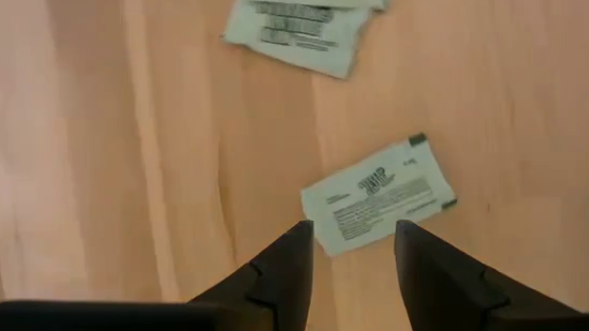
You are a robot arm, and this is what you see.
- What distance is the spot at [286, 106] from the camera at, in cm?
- Around 15.5 cm.
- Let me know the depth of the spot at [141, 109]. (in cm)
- Depth: 17.8 cm.
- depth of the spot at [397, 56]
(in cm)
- It's roughly 14.0 cm from the lens.
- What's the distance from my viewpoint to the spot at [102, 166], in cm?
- Around 18.6 cm.
